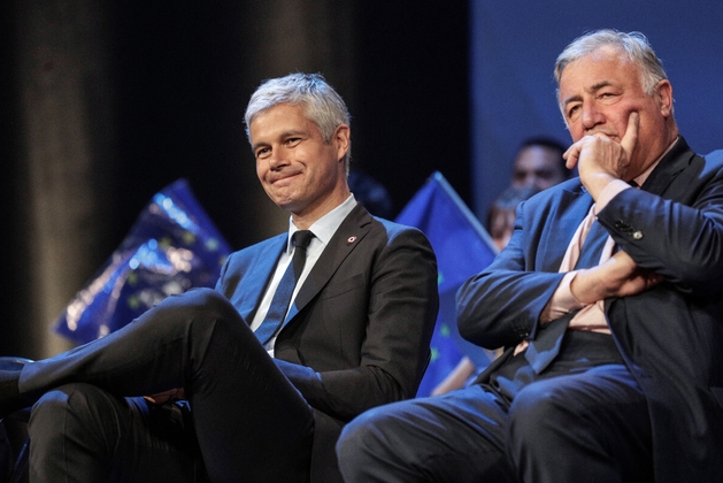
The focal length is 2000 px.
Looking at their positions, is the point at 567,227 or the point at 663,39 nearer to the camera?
the point at 567,227

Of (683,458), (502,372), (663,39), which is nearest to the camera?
(683,458)

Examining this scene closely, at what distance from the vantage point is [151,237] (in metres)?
8.91

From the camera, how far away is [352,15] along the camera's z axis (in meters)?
9.07

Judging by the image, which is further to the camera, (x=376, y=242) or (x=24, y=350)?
(x=24, y=350)

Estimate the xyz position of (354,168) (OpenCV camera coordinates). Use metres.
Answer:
(-0.03, -0.33, 8.90)

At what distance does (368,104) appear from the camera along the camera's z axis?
9.05 metres

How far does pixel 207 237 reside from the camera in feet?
29.0

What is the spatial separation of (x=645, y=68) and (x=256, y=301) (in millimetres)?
1276

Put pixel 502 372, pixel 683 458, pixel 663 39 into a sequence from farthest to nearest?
pixel 663 39, pixel 502 372, pixel 683 458

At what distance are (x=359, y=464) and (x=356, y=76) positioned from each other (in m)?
5.36

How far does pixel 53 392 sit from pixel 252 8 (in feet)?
17.4

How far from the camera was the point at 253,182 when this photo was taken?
9.16m

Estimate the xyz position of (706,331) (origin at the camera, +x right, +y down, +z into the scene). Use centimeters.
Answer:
(67, 18, 390)

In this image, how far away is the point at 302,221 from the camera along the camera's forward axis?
18.0 ft

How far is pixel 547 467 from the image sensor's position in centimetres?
348

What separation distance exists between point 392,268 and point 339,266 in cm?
20

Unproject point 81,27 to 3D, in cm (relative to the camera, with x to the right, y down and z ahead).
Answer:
(-128, -98, 914)

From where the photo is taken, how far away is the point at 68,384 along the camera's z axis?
4.16 metres

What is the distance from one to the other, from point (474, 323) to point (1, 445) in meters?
1.12

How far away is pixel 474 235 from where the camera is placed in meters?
8.39

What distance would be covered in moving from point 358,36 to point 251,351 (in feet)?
16.7

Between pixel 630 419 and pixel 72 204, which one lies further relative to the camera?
pixel 72 204
